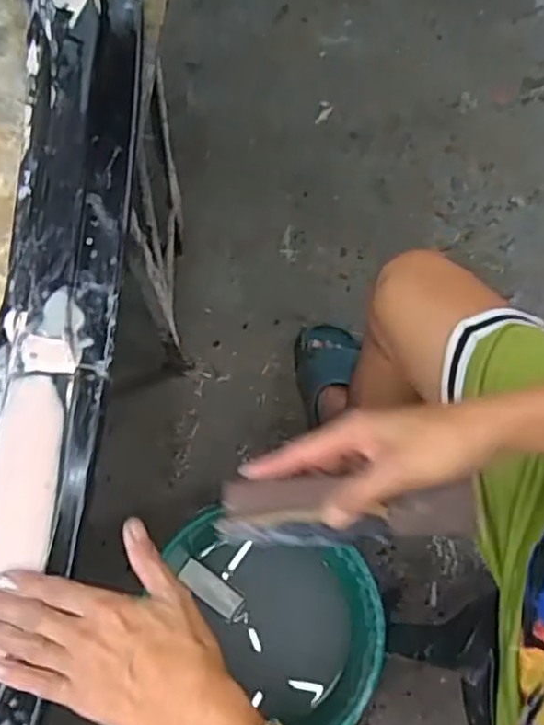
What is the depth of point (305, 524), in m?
0.445
